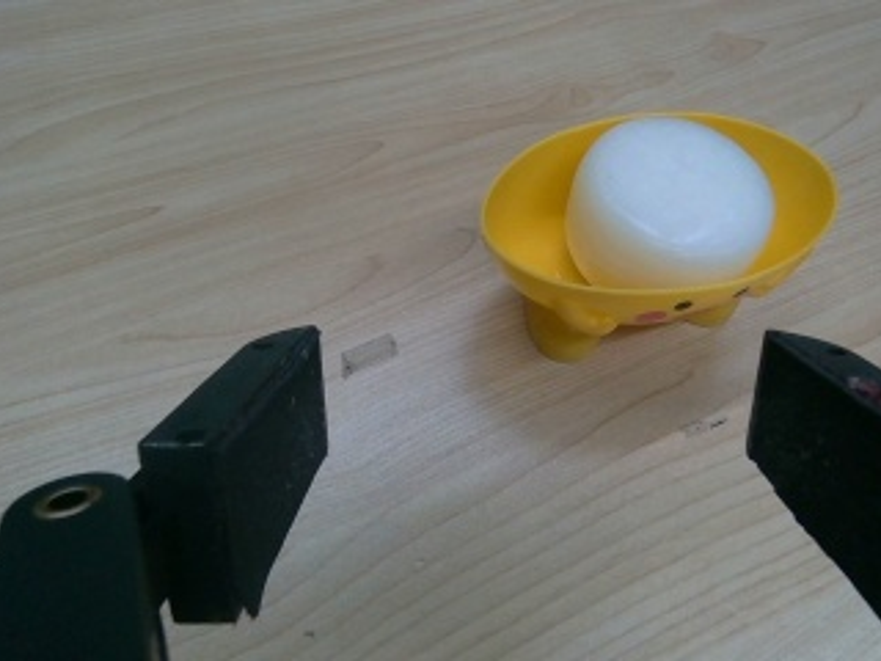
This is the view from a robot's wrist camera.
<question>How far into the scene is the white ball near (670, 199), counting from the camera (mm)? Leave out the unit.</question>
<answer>184</answer>
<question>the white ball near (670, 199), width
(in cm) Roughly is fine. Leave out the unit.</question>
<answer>6</answer>
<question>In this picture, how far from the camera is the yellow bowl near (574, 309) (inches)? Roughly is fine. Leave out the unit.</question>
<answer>7</answer>
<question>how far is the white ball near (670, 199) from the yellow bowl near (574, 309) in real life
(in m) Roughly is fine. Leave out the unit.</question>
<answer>0.04</answer>
